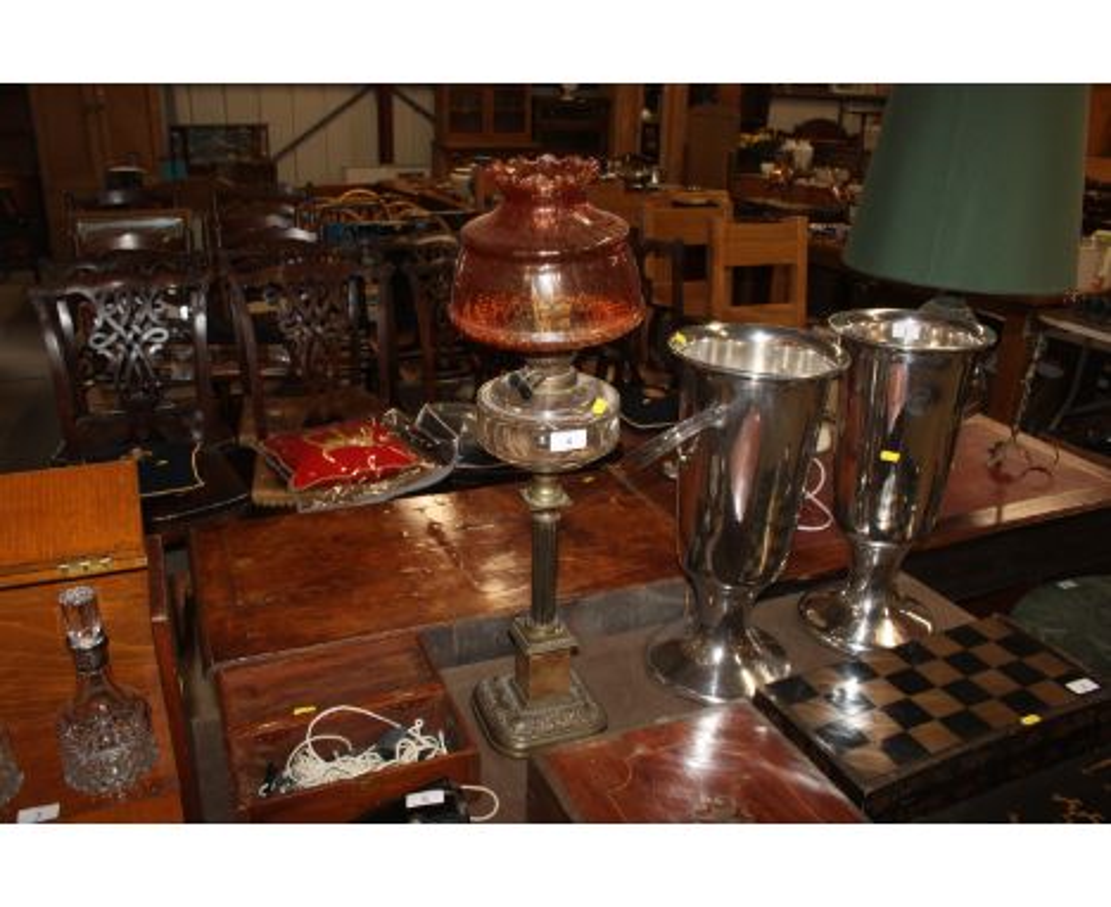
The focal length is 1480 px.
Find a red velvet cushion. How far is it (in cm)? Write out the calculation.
Location: (340, 454)
Edge pixels: (269, 457), (411, 452)
Span in the image = √((411 − 269)² + (457 − 452)²) = 142 px
Physical span ≈ 25.2 cm
Depth = focal length × physical span ÷ span in the image = 1480 × 25.2 ÷ 142 = 262.6 cm
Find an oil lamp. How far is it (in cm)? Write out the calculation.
Location: (542, 404)
Edge pixels: (537, 746), (547, 157)
Span in the image = √((547 − 537)² + (746 − 157)²) = 589 px
Physical span ≈ 67.7 cm
Depth = focal length × physical span ÷ span in the image = 1480 × 67.7 ÷ 589 = 170.1 cm
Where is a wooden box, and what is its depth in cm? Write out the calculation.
Location: (684, 775)
Edge pixels: (530, 777), (832, 784)
Span in the image = √((832 − 530)² + (784 − 777)²) = 302 px
Physical span ≈ 33.9 cm
Depth = focal length × physical span ÷ span in the image = 1480 × 33.9 ÷ 302 = 166.1 cm
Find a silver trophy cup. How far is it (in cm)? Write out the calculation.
Location: (739, 495)
Edge pixels: (710, 699), (763, 328)
Span in the image = √((763 − 710)² + (699 − 328)²) = 375 px
Physical span ≈ 48.4 cm
Depth = focal length × physical span ÷ span in the image = 1480 × 48.4 ÷ 375 = 191.0 cm
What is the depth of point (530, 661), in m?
1.88
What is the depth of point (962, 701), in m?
1.84
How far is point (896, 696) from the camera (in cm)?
184.5
